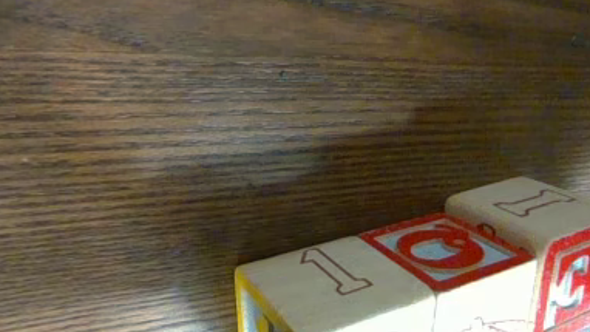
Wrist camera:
closest to cam between the surface at column 399, row 297 and the surface at column 332, row 221? The surface at column 399, row 297.
how far away is the surface at column 31, row 144 from the camera in this shot 8.4 centimeters.
From this vantage point, how far off is the surface at column 82, row 127? 8.8 centimeters.
Is the surface at column 419, row 267 farther from the camera than the surface at column 79, row 20? True or false? True.
I want to know how far the surface at column 107, row 5 is from the camera. 8.5 centimeters.
